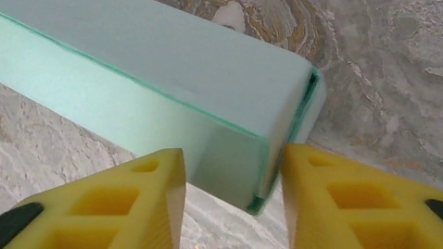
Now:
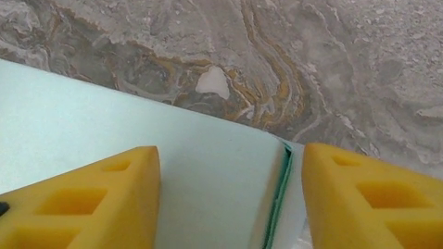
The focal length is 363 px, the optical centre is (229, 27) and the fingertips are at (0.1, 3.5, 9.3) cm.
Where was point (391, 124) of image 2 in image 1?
[399, 77]
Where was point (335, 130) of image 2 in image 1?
[344, 76]
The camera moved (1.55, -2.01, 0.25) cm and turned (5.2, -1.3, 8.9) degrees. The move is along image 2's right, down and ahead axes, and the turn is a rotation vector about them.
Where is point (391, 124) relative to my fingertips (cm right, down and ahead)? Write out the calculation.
Same point in image 1: (399, 77)
Lens distortion: small
Corrected for the turn = (399, 77) rotated by (-5.2, 1.3, -8.9) degrees = (420, 83)
Disparity in y = 83 − 124 = -41 px
Pixels from centre = 83 − 27 = 56 px
Depth = (focal length × move down − pixels from centre × move ahead) / disparity = (363 × (-2.01) − 56 × 0.25) / (-41) = (-729.63 − 14) / (-41) = -743.63 / (-41) = 18.1 cm
Right of the camera = (x − centre x) × depth / focal length = (391 − 229) × 18.1 / 363 = 8.1 cm
Down from the camera = (y − centre y) × depth / focal length = (124 − 27) × 18.1 / 363 = 4.8 cm
From the fingertips = (right, down, depth) − fingertips = (8.1, 4.8, 18.1) − (0.1, 3.5, 9.3) = (8.0, 1.3, 8.8) cm
Between the fingers? no
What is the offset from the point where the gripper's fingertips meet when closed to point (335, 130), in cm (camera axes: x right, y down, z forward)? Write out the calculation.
Same point in image 1: (344, 76)
Lens distortion: small
Corrected for the turn = (344, 76) rotated by (-5.2, 1.3, -8.9) degrees = (364, 91)
Disparity in y = 91 − 130 = -39 px
Pixels from centre = 91 − 27 = 64 px
Depth = (focal length × move down − pixels from centre × move ahead) / disparity = (363 × (-2.01) − 64 × 0.25) / (-39) = (-729.63 − 16) / (-39) = -745.63 / (-39) = 19.1 cm
Right of the camera = (x − centre x) × depth / focal length = (335 − 229) × 19.1 / 363 = 5.6 cm
Down from the camera = (y − centre y) × depth / focal length = (130 − 27) × 19.1 / 363 = 5.4 cm
From the fingertips = (right, down, depth) − fingertips = (5.6, 5.4, 19.1) − (0.1, 3.5, 9.3) = (5.5, 1.9, 9.8) cm
Between the fingers? no
